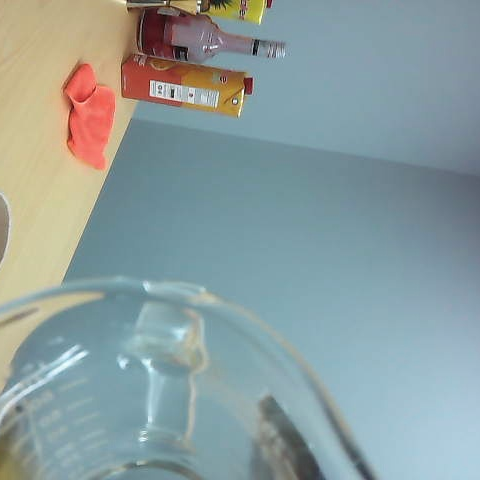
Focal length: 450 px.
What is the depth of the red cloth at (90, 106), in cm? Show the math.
Physical size ≈ 15.1 cm
Edge pixels: (90, 65), (90, 164)
Apparent size = 164 − 65 = 99 px
Depth = focal length × physical size ÷ apparent size = 450 × 15.1 ÷ 99 = 68.6 cm
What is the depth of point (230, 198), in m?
2.218
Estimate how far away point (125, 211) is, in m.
2.160
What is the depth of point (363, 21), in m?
1.922
